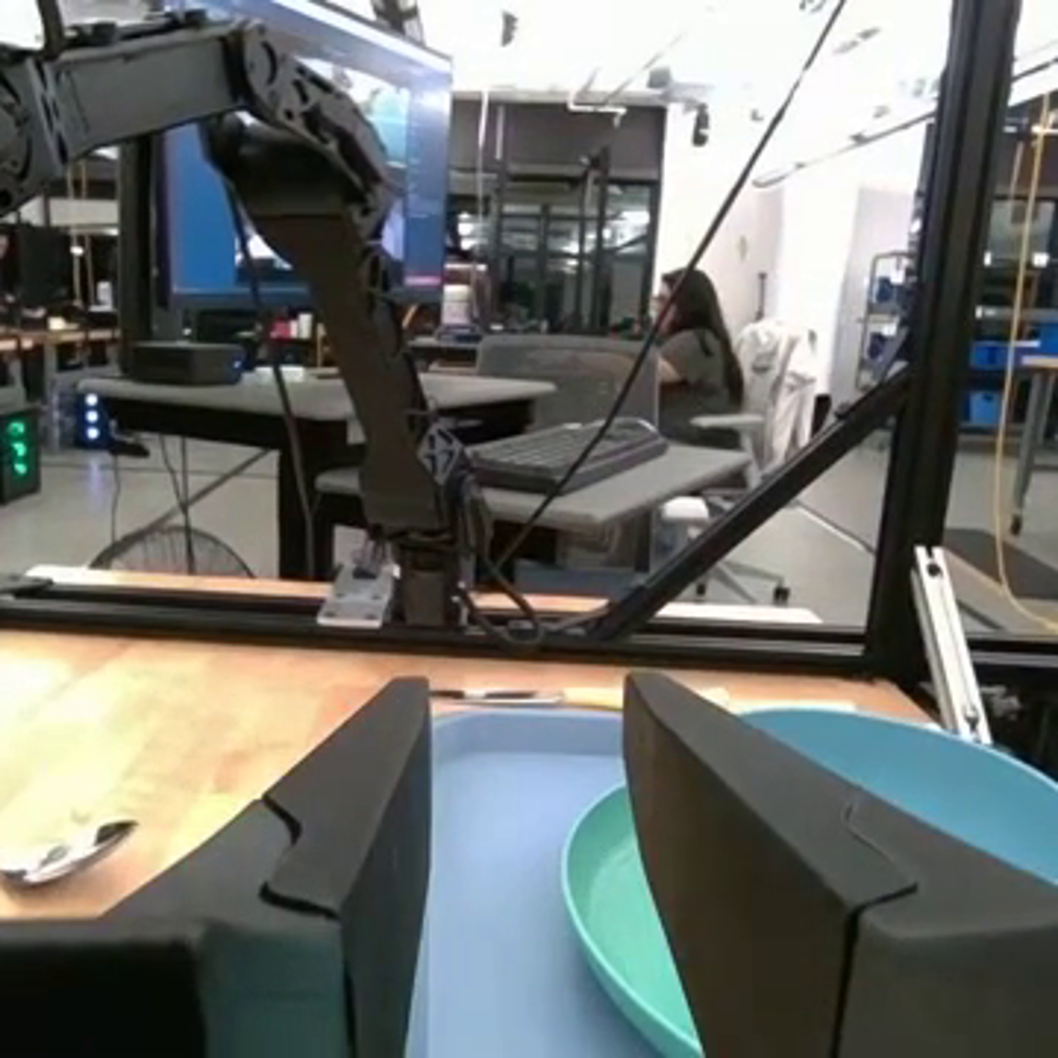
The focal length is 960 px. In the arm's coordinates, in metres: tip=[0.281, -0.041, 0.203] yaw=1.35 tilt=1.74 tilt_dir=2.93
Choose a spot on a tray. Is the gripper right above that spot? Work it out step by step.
Tray: pixel (512, 1000)
Going straight down, the gripper lands: below the picture
Offset right in the picture ~ 0.036 m
Offset up in the picture ~ 0.235 m
Picture right, in the arm's axes = (cos(yaw), sin(yaw)) = (cos(1.35), sin(1.35)) = (0.219, 0.976)
Picture up, in the arm's axes = (-sin(yaw), cos(yaw)) = (-0.976, 0.219)
Move = offset right * picture right + offset up * picture up = 0.036 * (0.219, 0.976) + 0.235 * (-0.976, 0.219) = (-0.221, 0.087) m
New position = tip + move = (0.281, -0.041) + (-0.221, 0.087) = (0.060, 0.046) m
Distance to move = sqrt((-0.221)**2 + 0.087**2) = 0.238 m
Lined up (within 0.02 m)? 0.238 >= 0.02, so no
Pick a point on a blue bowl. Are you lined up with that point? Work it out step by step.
Blue bowl: pixel (947, 780)
Going straight down, the gripper lands: below the picture
Offset right in the picture ~ 0.232 m
Offset up in the picture ~ 0.295 m
Picture right, in the arm's axes = (cos(yaw), sin(yaw)) = (cos(1.35), sin(1.35)) = (0.219, 0.976)
Picture up, in the arm's axes = (-sin(yaw), cos(yaw)) = (-0.976, 0.219)
Move = offset right * picture right + offset up * picture up = 0.232 * (0.219, 0.976) + 0.295 * (-0.976, 0.219) = (-0.237, 0.291) m
New position = tip + move = (0.281, -0.041) + (-0.237, 0.291) = (0.044, 0.250) m
Distance to move = sqrt((-0.237)**2 + 0.291**2) = 0.375 m
Lined up (within 0.02 m)? 0.375 >= 0.02, so no
